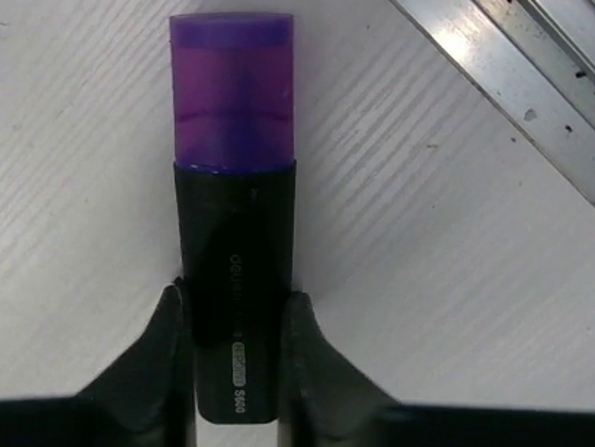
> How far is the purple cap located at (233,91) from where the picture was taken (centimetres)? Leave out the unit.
11.6
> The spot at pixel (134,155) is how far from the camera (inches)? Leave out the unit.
5.5
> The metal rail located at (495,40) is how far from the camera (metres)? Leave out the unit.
0.141
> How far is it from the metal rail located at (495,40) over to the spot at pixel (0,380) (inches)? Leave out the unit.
6.4
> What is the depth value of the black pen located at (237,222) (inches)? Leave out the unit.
5.0
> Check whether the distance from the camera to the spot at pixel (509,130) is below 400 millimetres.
Yep.
